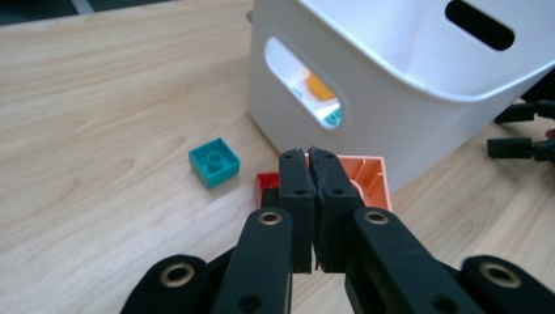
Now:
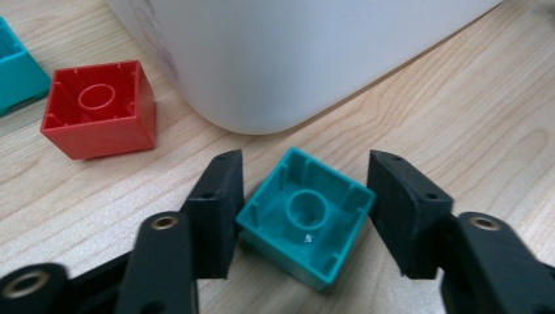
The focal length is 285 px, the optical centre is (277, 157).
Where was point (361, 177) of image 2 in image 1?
hidden
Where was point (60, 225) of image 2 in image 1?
hidden
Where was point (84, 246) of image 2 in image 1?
hidden
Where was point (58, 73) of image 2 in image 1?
[258, 175]
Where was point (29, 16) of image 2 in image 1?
[207, 122]
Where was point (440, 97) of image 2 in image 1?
[424, 198]
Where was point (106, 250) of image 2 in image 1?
hidden
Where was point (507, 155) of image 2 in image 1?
[453, 233]
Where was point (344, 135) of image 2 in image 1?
hidden
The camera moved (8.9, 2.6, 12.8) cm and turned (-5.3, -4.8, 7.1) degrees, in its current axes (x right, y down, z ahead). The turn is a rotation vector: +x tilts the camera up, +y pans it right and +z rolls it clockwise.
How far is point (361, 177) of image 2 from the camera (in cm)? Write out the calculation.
In image 1: hidden, so can't triangulate
Depth by eye ~ 11.8 cm
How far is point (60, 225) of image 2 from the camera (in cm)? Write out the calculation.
In image 1: hidden, so can't triangulate
Depth by eye ~ 10.1 cm
